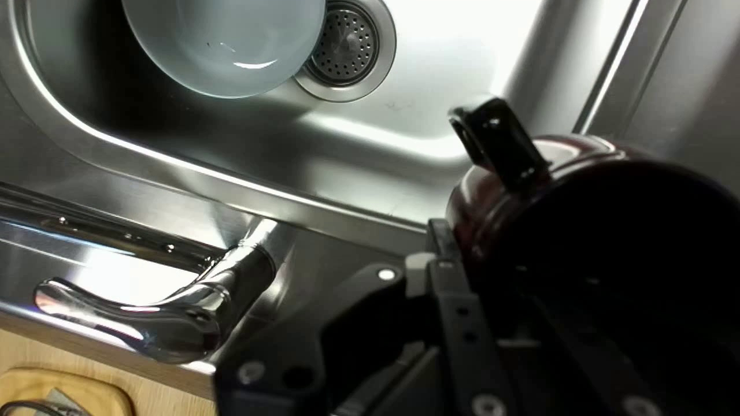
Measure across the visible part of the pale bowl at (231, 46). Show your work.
True span ≈ 15.3 cm
Edges: (143, 49), (313, 49)
Span in pixels = 313 - 143 = 170 px
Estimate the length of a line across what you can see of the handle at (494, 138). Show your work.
True span ≈ 3.2 cm
Edges: (473, 108), (529, 190)
Span in pixels = √((529 - 473)² + (190 - 108)²) = 99 px
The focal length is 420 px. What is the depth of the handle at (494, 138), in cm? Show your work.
Distance = focal length · true span / span in pixels = 420 · 3.2 / 99 = 13.6 cm
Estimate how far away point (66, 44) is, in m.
0.352
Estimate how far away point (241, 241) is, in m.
0.364
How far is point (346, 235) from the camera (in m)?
0.325
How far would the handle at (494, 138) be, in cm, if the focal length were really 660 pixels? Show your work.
Distance = focal length · true span / span in pixels = 660 · 3.2 / 99 = 21.3 cm
